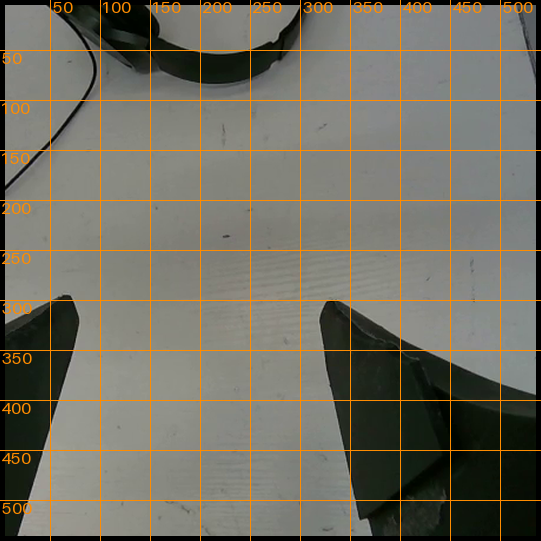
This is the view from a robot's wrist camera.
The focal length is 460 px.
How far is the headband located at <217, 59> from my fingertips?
approx. 19.3 centimeters

